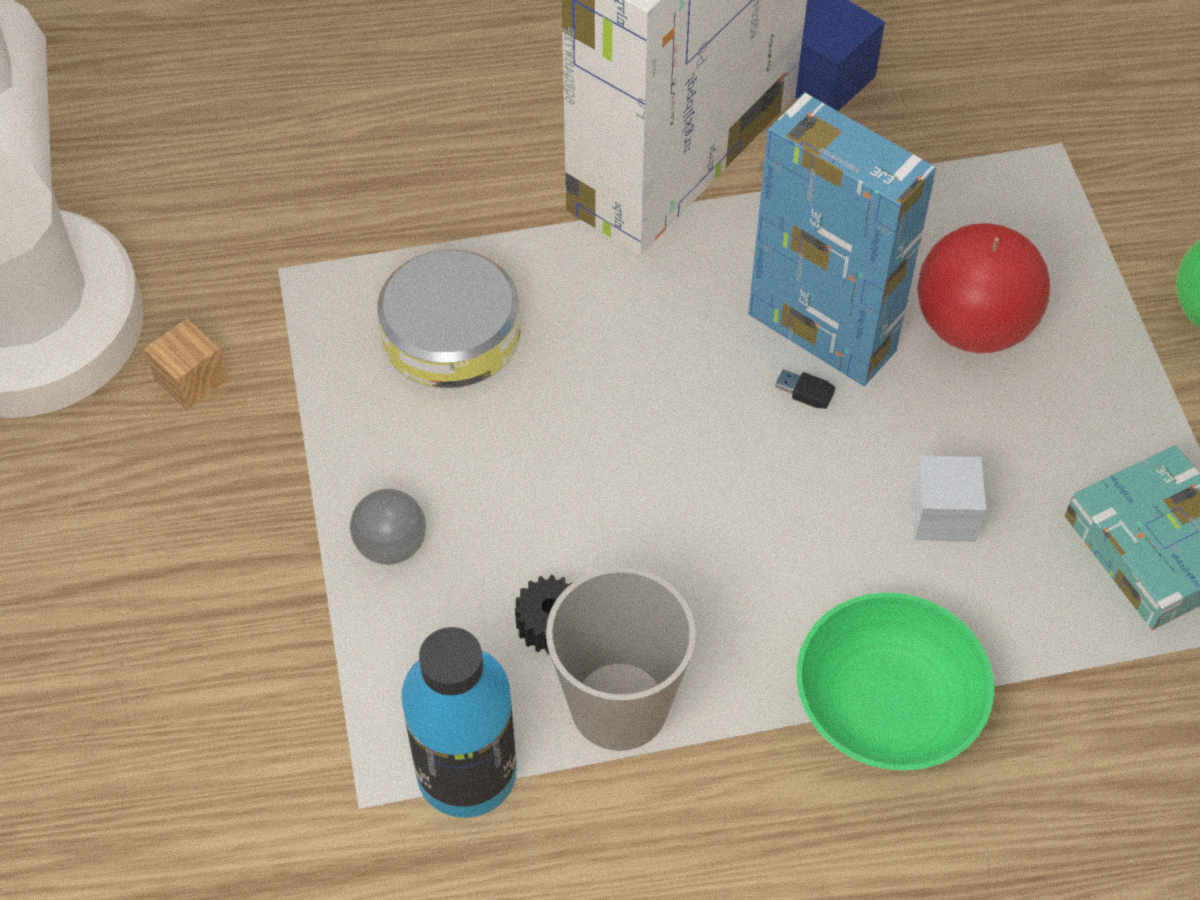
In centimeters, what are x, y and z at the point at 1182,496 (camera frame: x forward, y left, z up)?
(109.4, -32.9, -2.6)

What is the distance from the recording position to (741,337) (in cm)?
118.7

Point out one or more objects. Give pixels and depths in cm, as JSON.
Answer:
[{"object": "can", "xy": [449, 318], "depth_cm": 115.1}, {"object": "USB stick", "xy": [806, 388], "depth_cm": 115.5}]

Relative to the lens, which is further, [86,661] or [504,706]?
[86,661]

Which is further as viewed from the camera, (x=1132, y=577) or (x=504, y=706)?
(x=1132, y=577)

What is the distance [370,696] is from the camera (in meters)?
1.054

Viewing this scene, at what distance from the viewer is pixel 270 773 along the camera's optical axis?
103.0cm

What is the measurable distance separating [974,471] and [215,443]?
0.442m

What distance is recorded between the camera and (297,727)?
1.045m

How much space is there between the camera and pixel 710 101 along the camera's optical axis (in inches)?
46.51

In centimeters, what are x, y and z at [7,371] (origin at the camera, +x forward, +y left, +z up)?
(113.0, 34.6, 4.6)

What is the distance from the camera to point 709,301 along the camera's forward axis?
1.202m

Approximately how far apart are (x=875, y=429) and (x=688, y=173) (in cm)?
20.4

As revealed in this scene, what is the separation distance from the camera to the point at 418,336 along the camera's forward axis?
45.03 inches

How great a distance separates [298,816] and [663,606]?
222mm

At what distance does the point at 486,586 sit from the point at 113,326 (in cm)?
27.7

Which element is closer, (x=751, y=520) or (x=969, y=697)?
(x=969, y=697)

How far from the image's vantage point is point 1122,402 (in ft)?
3.808
